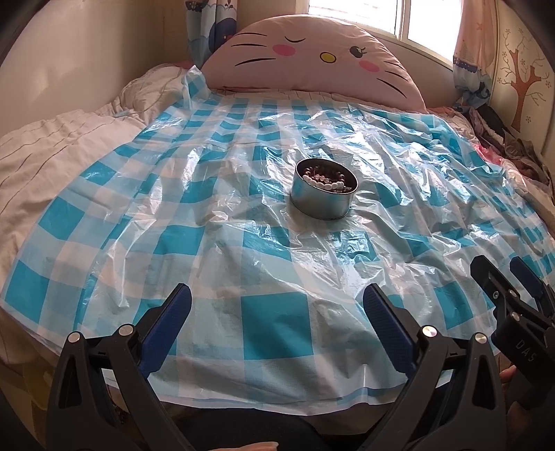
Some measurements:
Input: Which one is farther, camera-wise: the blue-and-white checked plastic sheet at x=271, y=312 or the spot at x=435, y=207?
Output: spot at x=435, y=207
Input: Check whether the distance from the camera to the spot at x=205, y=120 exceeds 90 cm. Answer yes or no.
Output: no
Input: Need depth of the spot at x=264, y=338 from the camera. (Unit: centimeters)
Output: 15.4
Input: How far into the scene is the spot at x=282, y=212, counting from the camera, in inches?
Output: 11.5
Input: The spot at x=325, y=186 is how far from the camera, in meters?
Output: 0.293
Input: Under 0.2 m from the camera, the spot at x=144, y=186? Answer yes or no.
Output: no
